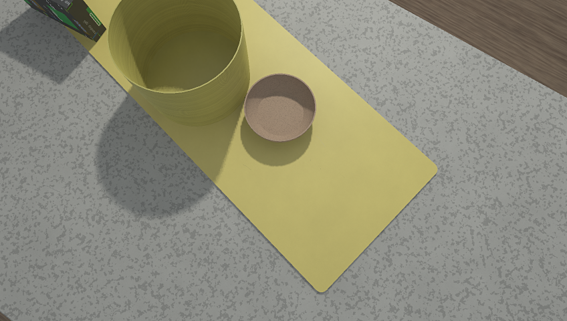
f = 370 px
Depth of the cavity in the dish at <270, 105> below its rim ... 24 millimetres
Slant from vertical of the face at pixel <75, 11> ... 0 degrees
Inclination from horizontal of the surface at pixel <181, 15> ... 88 degrees
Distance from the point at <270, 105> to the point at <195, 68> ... 114 millimetres
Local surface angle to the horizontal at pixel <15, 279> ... 0 degrees
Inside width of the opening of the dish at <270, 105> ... 86 millimetres
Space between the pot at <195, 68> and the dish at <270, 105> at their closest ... 7 millimetres
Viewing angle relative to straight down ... 13 degrees
